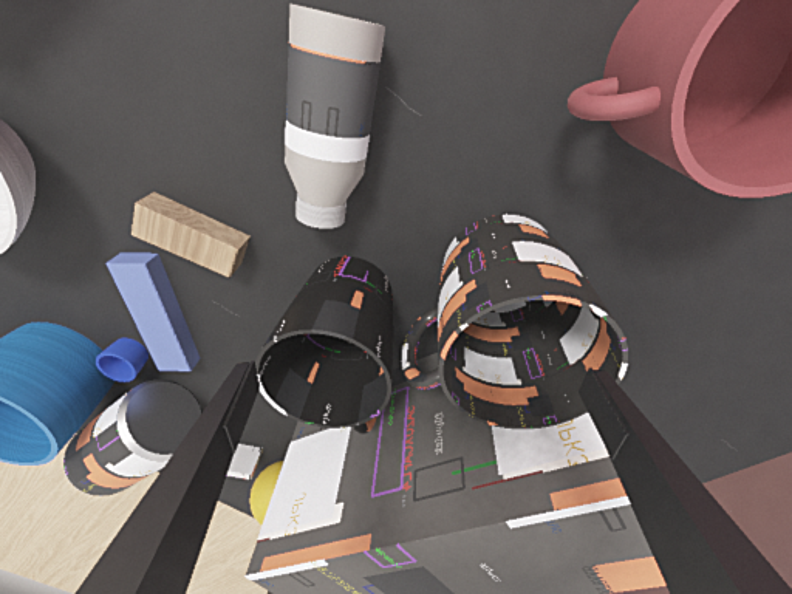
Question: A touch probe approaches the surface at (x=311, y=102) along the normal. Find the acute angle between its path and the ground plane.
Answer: 77 degrees

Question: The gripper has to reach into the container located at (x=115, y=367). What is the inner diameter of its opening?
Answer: 1 inch

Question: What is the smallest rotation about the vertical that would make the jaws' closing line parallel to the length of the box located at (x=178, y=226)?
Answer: 25 degrees

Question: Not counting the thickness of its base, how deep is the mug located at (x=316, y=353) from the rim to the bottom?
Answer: 4 inches

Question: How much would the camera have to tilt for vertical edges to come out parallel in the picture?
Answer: 56 degrees

